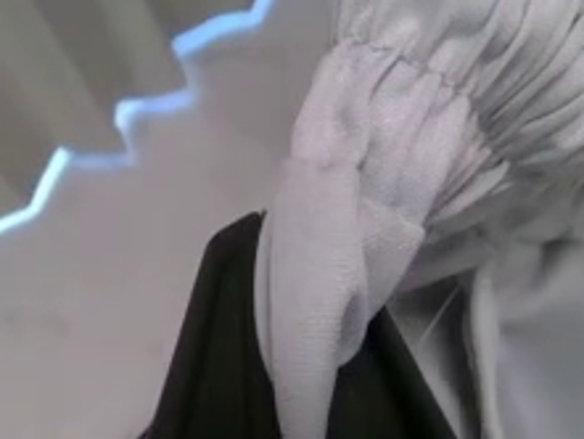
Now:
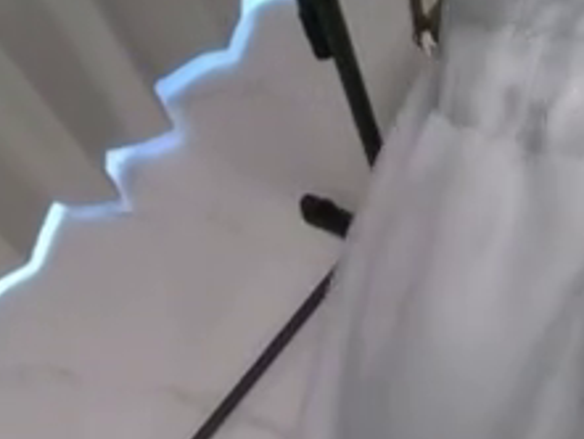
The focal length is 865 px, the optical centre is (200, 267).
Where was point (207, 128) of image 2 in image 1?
[219, 88]
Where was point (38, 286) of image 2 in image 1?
[35, 231]
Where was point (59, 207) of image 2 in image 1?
[63, 153]
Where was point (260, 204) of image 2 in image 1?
[266, 172]
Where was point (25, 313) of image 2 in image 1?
[19, 257]
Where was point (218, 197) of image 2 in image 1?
[224, 159]
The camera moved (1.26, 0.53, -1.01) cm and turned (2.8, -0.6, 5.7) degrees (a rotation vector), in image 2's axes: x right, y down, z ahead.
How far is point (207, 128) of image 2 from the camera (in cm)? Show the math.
In image 1: (219, 88)
Lens distortion: small
Corrected for the turn = (219, 88) rotated by (-2.8, 0.6, -5.7) degrees = (212, 130)
Disparity in x = 212 - 207 = 5 px, too small to triangulate
Estimated depth ≈ 159.0 cm
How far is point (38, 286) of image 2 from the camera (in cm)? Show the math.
In image 1: (35, 231)
Lens distortion: small
Corrected for the turn = (35, 231) rotated by (-2.8, 0.6, -5.7) degrees = (44, 289)
Disparity in x = 44 - 38 = 6 px, too small to triangulate
Estimated depth ≈ 152.8 cm
